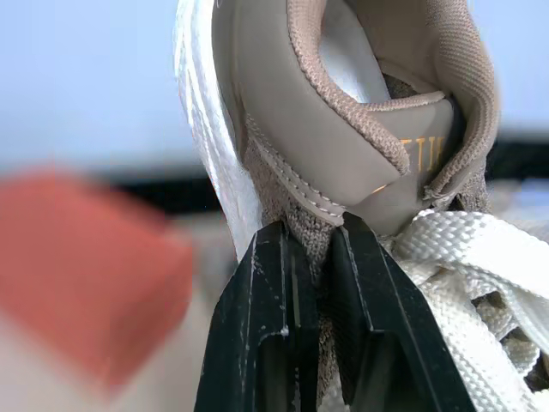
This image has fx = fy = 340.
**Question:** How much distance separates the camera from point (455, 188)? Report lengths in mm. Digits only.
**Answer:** 94

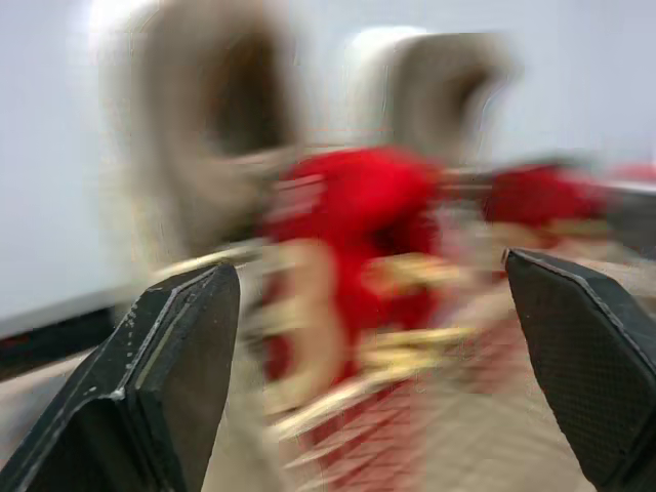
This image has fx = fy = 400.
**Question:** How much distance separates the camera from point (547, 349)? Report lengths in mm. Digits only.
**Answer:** 83

